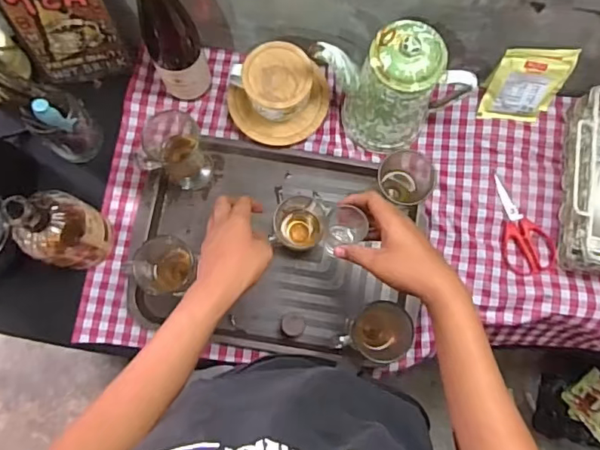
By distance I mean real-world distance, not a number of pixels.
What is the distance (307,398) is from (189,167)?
0.434 meters

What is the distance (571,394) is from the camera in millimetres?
1259

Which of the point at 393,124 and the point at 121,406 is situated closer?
the point at 121,406

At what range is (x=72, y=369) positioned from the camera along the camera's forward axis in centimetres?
132.3

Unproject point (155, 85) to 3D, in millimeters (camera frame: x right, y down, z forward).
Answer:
(-231, -222, 836)

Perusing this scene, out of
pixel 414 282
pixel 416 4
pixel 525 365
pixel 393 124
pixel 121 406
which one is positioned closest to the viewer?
pixel 121 406

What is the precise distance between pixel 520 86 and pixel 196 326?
565mm

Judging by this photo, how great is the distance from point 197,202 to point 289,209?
0.145 meters

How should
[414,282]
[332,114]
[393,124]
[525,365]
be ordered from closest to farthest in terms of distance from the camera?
1. [414,282]
2. [393,124]
3. [332,114]
4. [525,365]

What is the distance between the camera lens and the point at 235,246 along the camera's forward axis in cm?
55.3

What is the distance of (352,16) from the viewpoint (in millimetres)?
713

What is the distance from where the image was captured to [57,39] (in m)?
0.751

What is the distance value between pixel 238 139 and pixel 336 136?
0.156m

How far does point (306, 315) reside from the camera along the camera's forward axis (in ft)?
2.478

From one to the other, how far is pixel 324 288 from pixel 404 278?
0.872ft

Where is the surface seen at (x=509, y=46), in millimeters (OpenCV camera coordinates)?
(285, -242, 712)

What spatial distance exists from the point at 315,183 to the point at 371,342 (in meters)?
0.254

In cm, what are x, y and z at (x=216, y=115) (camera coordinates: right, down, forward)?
(-13.3, -17.5, 83.3)

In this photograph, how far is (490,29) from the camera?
69.1 cm

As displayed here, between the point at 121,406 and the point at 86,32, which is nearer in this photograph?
the point at 121,406

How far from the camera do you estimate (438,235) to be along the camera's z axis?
795mm

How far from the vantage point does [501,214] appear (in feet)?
2.547
